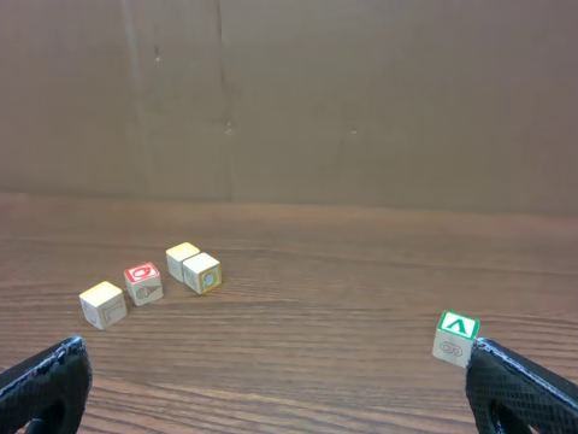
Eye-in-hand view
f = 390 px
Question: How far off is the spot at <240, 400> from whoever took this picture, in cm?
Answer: Depth: 29.8 centimeters.

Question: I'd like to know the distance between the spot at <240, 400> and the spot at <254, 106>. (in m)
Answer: Around 0.422 meters, point to point.

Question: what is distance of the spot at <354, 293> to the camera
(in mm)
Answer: Depth: 419 millimeters.

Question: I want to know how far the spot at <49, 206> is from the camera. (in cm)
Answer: 63.8 centimeters from the camera.

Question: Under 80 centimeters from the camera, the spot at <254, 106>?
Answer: Yes.

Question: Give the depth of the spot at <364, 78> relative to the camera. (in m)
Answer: 0.551 meters.

